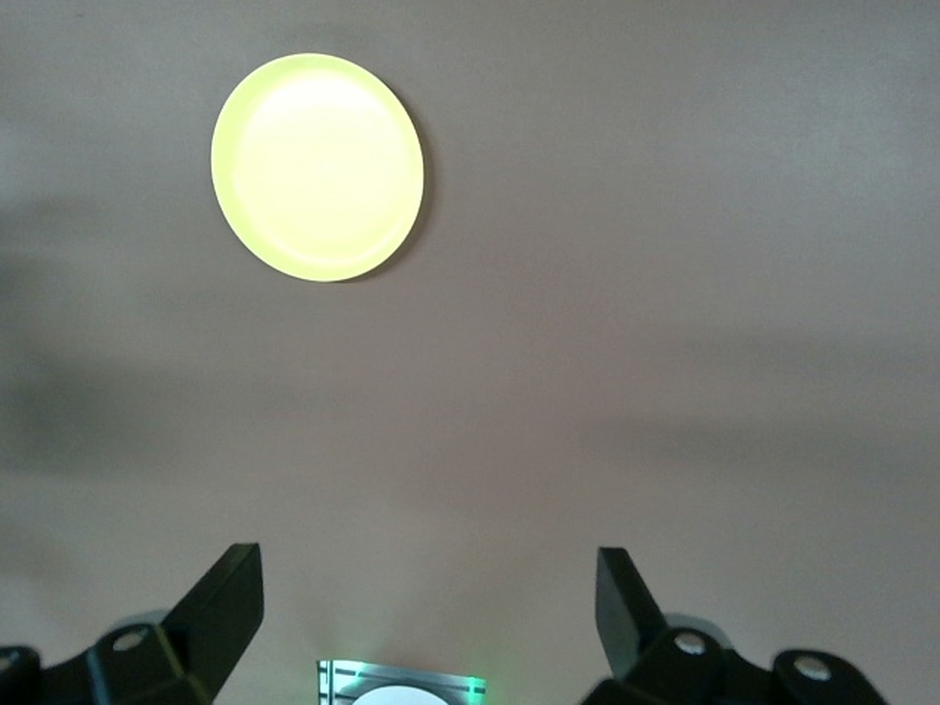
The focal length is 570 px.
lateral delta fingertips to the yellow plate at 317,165 About 12.1 centimeters left.
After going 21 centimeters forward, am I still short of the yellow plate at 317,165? Yep
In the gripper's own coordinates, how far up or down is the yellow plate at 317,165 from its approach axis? You'd move 18.5 centimeters up.
